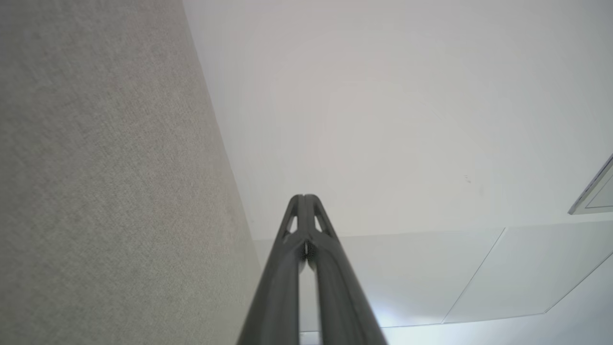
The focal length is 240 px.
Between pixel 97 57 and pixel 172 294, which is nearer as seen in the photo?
pixel 97 57

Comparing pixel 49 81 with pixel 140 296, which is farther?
pixel 140 296

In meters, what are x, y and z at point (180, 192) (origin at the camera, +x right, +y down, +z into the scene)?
(-0.133, 0.030, 0.244)

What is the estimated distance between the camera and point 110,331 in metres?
0.156

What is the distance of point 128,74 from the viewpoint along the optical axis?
0.187m

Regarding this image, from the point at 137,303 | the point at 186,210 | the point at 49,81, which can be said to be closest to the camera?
the point at 49,81

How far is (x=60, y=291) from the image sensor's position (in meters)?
0.127

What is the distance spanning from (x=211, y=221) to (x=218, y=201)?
3.8cm

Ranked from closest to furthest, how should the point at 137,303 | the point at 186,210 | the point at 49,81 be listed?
the point at 49,81 → the point at 137,303 → the point at 186,210

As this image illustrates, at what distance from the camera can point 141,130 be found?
0.197m

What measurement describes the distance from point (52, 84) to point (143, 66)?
88 mm

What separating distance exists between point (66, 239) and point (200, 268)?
15.9 centimetres

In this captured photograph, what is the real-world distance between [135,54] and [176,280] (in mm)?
212

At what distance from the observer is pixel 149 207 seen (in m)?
0.199

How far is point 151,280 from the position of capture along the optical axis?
0.195 meters

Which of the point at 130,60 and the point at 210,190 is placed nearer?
the point at 130,60

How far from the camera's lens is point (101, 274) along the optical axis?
153mm

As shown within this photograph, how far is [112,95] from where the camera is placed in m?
0.170

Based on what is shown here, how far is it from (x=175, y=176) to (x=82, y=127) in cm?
9.9

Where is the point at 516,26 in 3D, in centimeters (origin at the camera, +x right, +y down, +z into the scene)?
(40.0, -26.6, 43.0)

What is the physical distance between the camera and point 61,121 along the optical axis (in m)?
0.132

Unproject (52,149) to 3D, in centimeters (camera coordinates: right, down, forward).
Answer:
(-14.6, -0.9, 12.7)

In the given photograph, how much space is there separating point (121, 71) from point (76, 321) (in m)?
0.177
